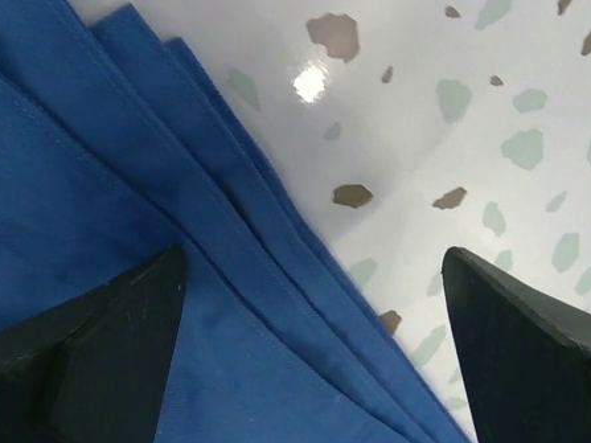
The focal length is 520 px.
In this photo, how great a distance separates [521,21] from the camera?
15.9 centimetres

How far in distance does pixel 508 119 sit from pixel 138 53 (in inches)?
4.76

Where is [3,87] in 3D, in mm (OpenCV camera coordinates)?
(-66, -30, 118)

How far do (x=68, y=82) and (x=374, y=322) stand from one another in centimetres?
12.7

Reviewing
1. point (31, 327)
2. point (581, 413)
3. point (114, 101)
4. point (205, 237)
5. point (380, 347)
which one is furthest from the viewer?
point (380, 347)

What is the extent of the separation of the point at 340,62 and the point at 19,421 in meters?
0.116

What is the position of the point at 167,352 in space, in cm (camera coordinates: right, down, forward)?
(-3.2, 3.3, 13.3)

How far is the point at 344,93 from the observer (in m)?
0.151

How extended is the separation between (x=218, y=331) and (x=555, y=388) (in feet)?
0.348

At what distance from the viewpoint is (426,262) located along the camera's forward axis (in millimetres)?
190

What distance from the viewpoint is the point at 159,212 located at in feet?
0.467

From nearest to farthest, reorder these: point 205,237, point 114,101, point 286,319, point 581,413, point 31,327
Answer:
point 581,413 < point 31,327 < point 114,101 < point 205,237 < point 286,319

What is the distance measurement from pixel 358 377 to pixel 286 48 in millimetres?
119

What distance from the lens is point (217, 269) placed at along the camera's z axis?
156mm

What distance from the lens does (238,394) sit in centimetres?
17.6

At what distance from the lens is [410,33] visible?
14.9 cm

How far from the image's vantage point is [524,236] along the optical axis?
7.87 inches

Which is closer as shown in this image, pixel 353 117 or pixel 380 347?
pixel 353 117

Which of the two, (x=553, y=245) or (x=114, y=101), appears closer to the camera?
(x=114, y=101)

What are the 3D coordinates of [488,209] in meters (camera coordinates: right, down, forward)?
(0.071, -0.004, 0.188)

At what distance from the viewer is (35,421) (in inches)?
2.88

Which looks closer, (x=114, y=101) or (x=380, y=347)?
(x=114, y=101)
